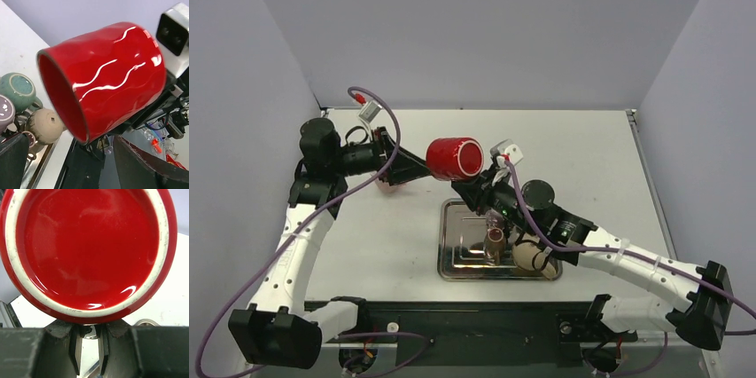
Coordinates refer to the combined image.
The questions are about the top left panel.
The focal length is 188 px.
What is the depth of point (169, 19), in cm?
20.2
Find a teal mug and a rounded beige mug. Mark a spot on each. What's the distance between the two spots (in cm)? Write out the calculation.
Teal mug: pixel (17, 88), depth ≈ 48.4 cm
Rounded beige mug: pixel (46, 127), depth ≈ 49.0 cm
Offset across the image ≈ 12.4 cm
Depth offset = 49.0 - 48.4 = 0.6 cm
Straight-line distance = sqrt(offset across the image^2 + depth offset^2) = sqrt(12.4^2 + 0.6^2) = 12.4 cm
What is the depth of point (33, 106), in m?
0.591
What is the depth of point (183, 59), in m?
0.217
